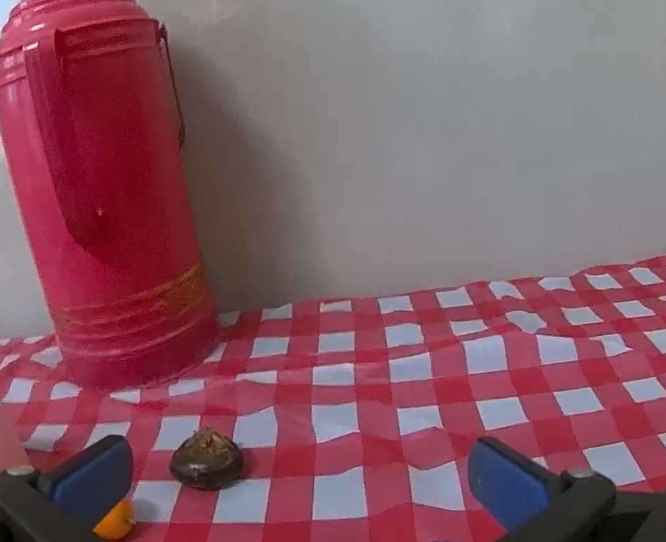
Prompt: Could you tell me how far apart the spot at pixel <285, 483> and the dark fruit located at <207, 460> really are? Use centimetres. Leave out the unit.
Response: 5

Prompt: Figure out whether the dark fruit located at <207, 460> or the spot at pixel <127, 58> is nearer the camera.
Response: dark fruit located at <207, 460>

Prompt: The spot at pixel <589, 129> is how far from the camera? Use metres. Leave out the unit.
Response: 0.47

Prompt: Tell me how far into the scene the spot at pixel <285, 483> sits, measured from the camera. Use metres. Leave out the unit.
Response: 0.28

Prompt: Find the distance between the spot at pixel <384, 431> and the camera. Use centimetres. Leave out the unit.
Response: 31

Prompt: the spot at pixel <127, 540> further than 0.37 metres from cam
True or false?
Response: false

